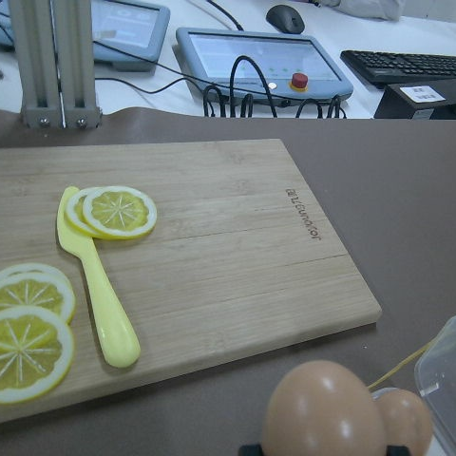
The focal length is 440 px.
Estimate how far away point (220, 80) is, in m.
0.731
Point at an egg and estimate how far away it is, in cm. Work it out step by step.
Location: (323, 412)
Endpoints: (267, 408), (377, 408)
Span in the image = 377 - 267 = 110 px
Real span ≈ 3.8 cm
Depth = focal length · real span / span in the image = 440 · 3.8 / 110 = 15.2 cm
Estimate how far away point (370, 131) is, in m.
0.597
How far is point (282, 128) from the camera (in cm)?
54.7
